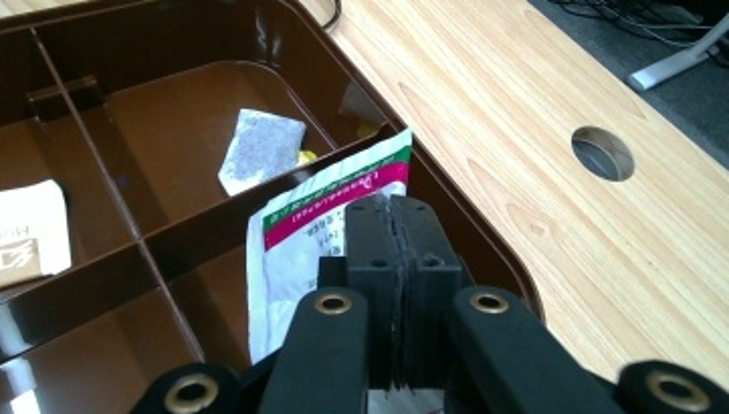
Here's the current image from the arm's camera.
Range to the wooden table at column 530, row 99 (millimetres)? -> 338mm.
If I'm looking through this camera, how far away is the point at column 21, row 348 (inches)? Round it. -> 7in.
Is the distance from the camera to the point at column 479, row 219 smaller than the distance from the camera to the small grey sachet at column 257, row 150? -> Yes.
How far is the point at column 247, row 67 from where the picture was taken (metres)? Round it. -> 0.28m.
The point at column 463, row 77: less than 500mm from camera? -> Yes.
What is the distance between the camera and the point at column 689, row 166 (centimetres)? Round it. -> 34cm.
